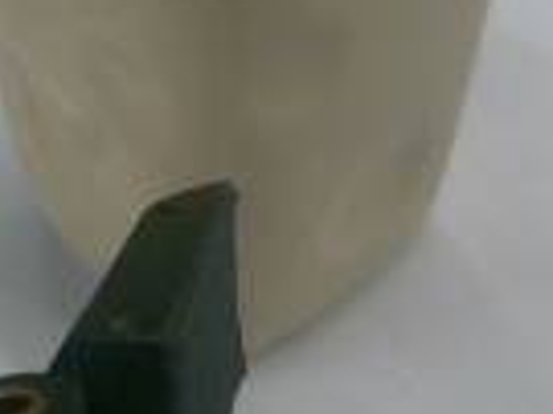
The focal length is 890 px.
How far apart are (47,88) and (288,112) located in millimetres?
50

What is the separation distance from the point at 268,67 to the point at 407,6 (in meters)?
0.028

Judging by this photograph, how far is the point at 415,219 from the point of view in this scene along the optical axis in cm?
20.5

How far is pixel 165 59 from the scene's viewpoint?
0.127 m

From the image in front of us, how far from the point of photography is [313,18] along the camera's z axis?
12.8cm

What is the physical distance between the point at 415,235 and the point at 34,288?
0.299 ft

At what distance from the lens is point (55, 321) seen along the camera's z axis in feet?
0.674

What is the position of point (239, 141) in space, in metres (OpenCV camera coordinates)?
(-0.005, -0.010, 0.140)

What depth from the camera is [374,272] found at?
21.5 cm

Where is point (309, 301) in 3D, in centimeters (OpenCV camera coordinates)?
(0.7, 2.0, 19.0)

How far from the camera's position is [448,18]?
0.502 ft

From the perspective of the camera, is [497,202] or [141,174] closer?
[141,174]

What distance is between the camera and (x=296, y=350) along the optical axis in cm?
20.2

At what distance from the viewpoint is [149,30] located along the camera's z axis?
12.5 cm

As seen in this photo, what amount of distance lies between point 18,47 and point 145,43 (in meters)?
0.046

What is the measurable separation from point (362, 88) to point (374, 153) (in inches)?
0.80

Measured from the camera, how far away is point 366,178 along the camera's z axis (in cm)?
16.9

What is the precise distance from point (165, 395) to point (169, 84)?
0.214 ft

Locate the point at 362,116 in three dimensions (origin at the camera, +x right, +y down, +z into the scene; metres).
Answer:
(0.015, -0.016, 0.153)
